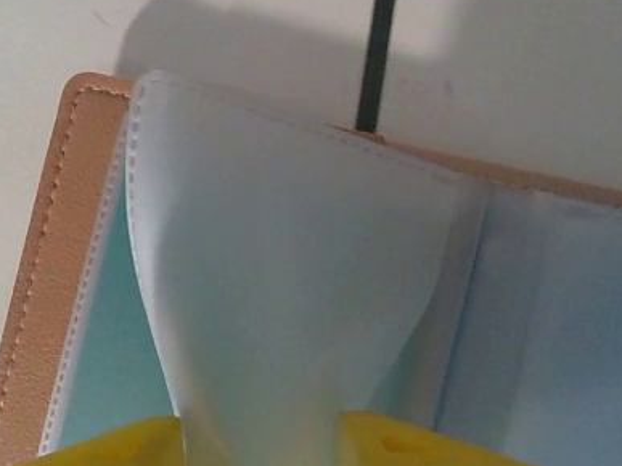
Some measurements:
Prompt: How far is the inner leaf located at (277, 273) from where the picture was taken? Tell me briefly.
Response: 0.11 m from the camera.

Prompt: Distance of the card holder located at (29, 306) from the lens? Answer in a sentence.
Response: I'd estimate 0.11 m.

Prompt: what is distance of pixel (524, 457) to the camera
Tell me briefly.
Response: Roughly 0.11 m from the viewpoint.

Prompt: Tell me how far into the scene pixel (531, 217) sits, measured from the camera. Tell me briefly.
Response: Somewhere near 0.11 m.

